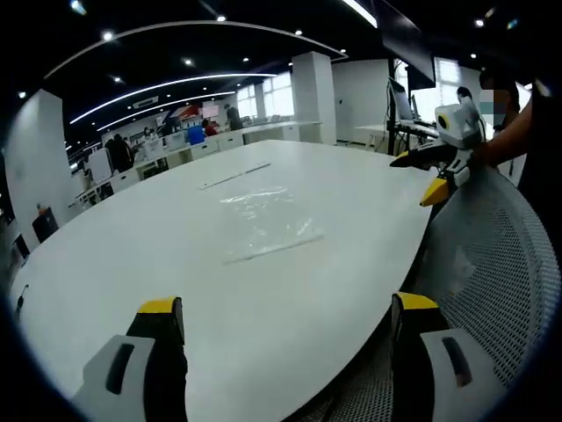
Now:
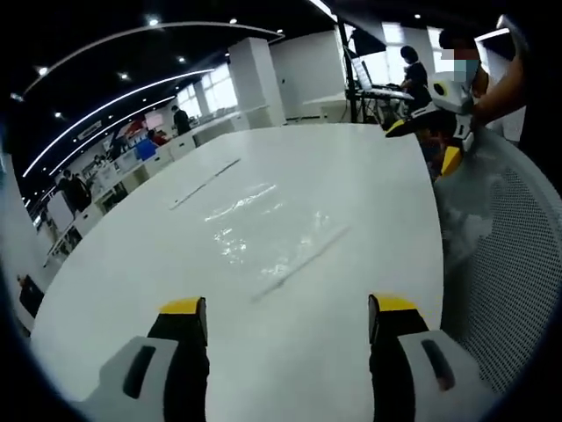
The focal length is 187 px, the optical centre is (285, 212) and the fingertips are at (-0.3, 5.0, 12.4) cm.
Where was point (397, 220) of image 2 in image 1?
[375, 236]
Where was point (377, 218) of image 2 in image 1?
[356, 231]
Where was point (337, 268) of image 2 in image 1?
[301, 260]
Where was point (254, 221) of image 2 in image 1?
[258, 211]
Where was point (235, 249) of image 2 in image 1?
[234, 228]
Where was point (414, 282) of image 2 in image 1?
[363, 288]
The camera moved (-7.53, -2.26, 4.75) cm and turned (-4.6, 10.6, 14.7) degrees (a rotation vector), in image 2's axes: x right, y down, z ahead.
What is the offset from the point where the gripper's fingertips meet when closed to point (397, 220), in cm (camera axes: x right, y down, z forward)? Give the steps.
Same point in image 1: (375, 236)
Lens distortion: too large to triangulate
Depth ≈ 25.1 cm
Right of the camera ≈ 17.2 cm
Down from the camera ≈ 1.2 cm
Offset = (right, down, depth) - fingertips = (17.2, 1.2, 25.1) - (-0.3, 5.0, 12.4) = (17.5, -3.8, 12.7) cm
Would the fingertips close on that exact spot? no
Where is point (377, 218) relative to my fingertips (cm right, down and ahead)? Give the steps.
Same point in image 1: (356, 231)
Lens distortion: small
With the camera's turn undone = (356, 231) rotated by (4.6, -10.6, -14.7) degrees = (319, 202)
Parallax in x = 319 - 377 = -58 px
Pixels from centre = 319 - 285 = 34 px
Depth = (focal length × move right - pixels from centre × move ahead) / parallax = (187 × (-7.53) - 34 × 4.75) / (-58) = (-1408.11 - 161.5) / (-58) = -1569.61 / (-58) = 27.1 cm
Right of the camera ≈ 14.5 cm
Down from the camera ≈ 0.9 cm
Offset = (right, down, depth) - fingertips = (14.5, 0.9, 27.1) - (-0.3, 5.0, 12.4) = (14.8, -4.1, 14.7) cm
Would the fingertips close on that exact spot? no
